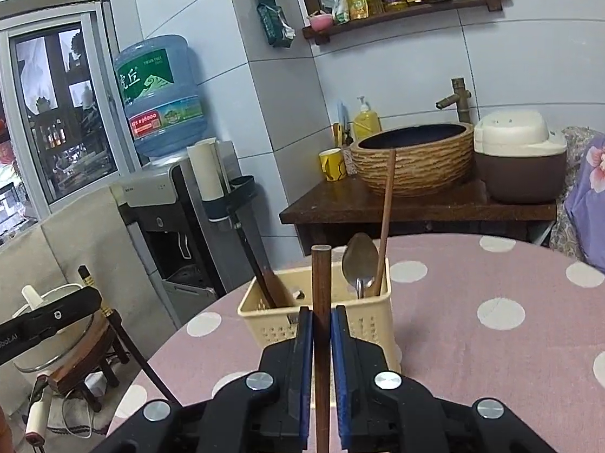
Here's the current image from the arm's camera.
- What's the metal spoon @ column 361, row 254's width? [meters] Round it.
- Around 0.03 m, I'd say.
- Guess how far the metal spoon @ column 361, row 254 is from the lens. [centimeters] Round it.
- The camera is 32 cm from the metal spoon @ column 361, row 254.
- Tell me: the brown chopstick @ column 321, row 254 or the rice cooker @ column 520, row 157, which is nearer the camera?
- Going with the brown chopstick.
